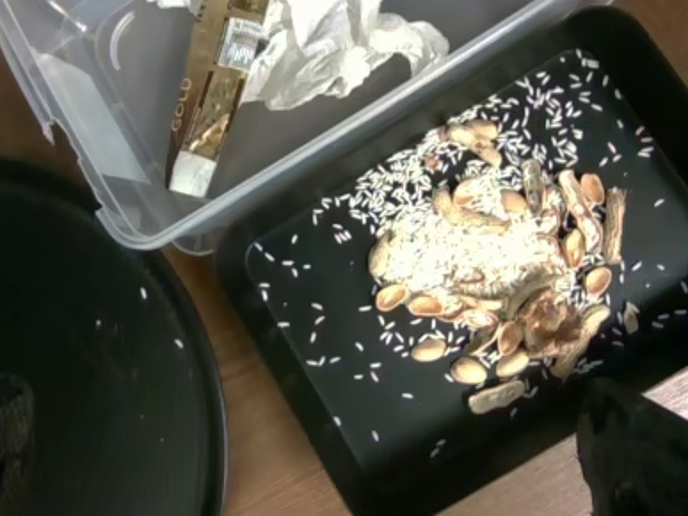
Which way is the shallow black rectangular tray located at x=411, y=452 from the fingertips, left or right, and how far?
right: 63 mm
With 320 mm more along my pointing direction, would I still be short of the shallow black rectangular tray?
nope
